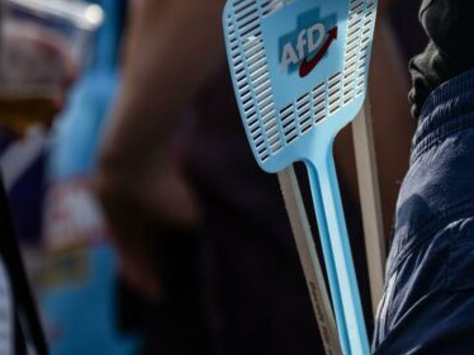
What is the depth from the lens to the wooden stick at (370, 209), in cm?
139.3
